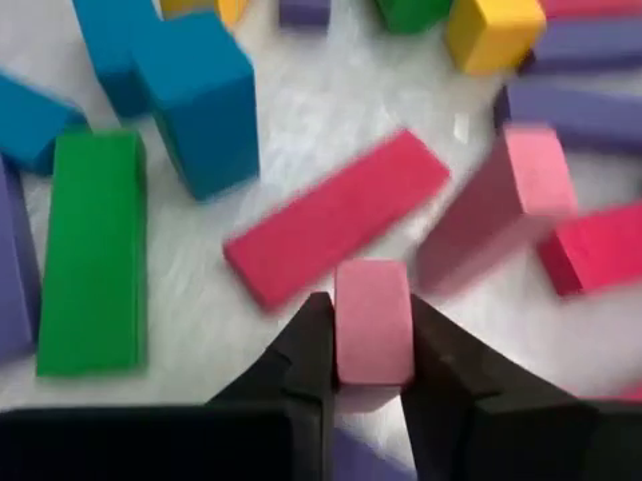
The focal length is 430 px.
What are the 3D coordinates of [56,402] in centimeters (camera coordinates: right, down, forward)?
(-8.7, 5.3, 14.2)

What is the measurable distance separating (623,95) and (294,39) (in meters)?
0.16

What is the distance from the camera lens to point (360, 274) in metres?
0.09

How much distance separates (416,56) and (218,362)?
17.2 centimetres

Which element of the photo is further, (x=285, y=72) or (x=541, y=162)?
(x=285, y=72)

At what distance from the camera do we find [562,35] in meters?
0.21

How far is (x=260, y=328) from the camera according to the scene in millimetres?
158

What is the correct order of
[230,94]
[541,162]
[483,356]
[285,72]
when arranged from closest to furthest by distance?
[483,356]
[541,162]
[230,94]
[285,72]

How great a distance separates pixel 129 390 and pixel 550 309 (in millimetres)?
159

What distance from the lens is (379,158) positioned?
0.17 meters

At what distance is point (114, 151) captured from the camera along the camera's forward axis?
6.32 inches

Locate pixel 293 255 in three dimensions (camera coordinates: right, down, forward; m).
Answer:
(-0.010, 0.005, 0.152)

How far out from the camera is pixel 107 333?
0.453 ft

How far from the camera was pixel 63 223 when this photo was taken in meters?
0.15

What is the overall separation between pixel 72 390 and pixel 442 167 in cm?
15.6

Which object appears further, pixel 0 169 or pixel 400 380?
pixel 0 169

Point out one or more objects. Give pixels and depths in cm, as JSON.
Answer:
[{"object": "pink block", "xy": [371, 328], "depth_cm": 8.6}, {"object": "red block", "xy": [335, 219], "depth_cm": 15.9}]

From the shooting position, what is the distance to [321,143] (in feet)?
0.63
